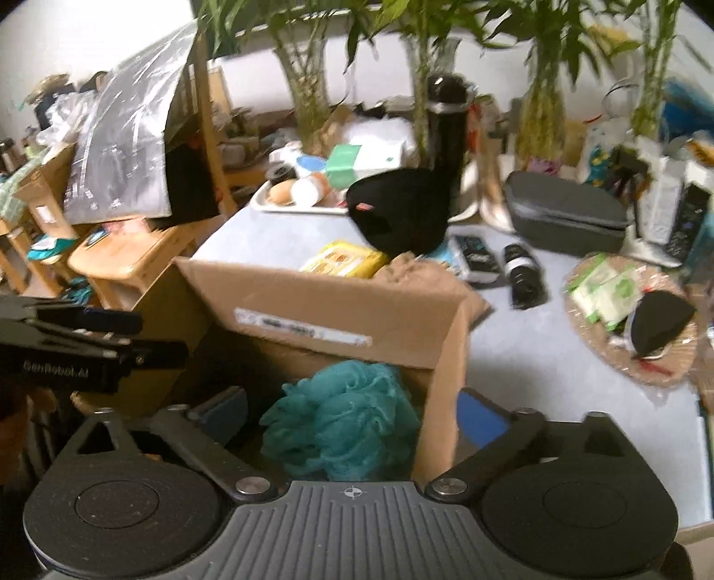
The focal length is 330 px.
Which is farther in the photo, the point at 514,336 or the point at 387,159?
the point at 387,159

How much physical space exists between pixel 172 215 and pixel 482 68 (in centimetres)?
99.5

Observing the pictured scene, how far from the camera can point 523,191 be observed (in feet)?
1.446

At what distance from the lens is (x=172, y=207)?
2.216ft

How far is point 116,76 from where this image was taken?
622mm

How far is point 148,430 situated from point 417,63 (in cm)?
62.5

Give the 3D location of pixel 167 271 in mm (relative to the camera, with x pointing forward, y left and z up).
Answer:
(271, 170, 36)

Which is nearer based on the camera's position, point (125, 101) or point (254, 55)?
point (125, 101)

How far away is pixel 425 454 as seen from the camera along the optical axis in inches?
7.57

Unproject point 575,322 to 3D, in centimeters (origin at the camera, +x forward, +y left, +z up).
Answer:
(36.1, -28.5, -1.5)

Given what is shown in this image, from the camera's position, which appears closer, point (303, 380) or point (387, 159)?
point (303, 380)

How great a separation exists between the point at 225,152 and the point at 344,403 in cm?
100.5

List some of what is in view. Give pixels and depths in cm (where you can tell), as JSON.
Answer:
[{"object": "open cardboard box", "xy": [321, 295], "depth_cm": 24.6}, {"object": "black cap", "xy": [402, 214], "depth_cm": 40.7}, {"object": "woven mat", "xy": [594, 344], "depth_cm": 33.5}, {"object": "teal mesh bath pouf", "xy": [344, 415]}]

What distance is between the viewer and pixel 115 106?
60.7cm

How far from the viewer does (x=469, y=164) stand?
0.633 meters

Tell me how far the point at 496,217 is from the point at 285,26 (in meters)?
0.533

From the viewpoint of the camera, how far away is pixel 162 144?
1.883ft

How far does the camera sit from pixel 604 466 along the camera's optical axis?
5.0 centimetres
